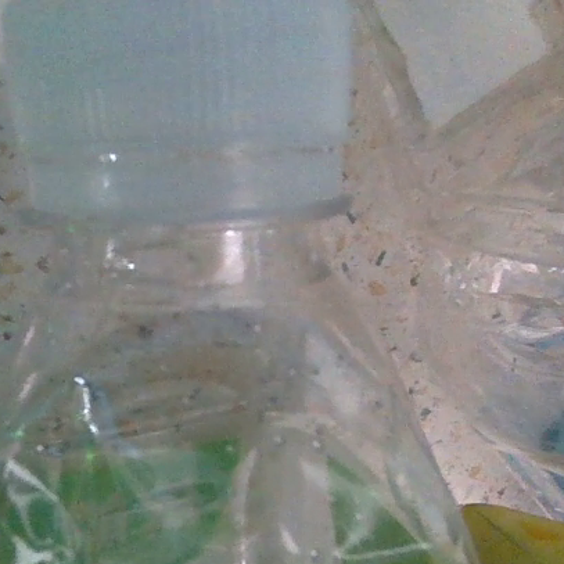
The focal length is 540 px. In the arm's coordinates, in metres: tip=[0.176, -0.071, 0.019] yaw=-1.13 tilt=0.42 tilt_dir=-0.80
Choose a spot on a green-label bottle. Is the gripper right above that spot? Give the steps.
Green-label bottle: at (221, 556)
Spot straight below the gripper: (227, 529)
Error right in the image ~ -0.009 m
Error up in the image ~ 0.015 m (measured parallel to the ground, though from here the point appears below the landing spot)
Image right, in the arm's axes = (cos(yaw), sin(yaw)) = (cos(-1.13), sin(-1.13)) = (0.427, -0.904)
Image up, in the arm's axes = (-sin(yaw), cos(yaw)) = (0.904, 0.427)
Move = error right * image right + error up * image up = -0.009 * (0.427, -0.904) + 0.015 * (0.904, 0.427) = (0.010, 0.015) m
Target = tip + move = (0.176, -0.071) + (0.010, 0.015) = (0.186, -0.056) m
Distance to move = sqrt(0.010**2 + 0.015**2) = 0.018 m
Lined up (within 0.02 m)? 0.018 < 0.02, so yes
